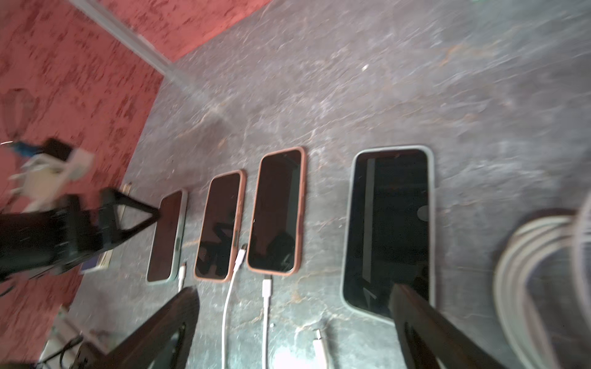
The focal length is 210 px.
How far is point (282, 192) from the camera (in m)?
0.276
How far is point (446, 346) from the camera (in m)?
0.062
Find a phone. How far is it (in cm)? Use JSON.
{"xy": [274, 254], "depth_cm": 25.0}
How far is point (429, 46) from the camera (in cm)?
24.7
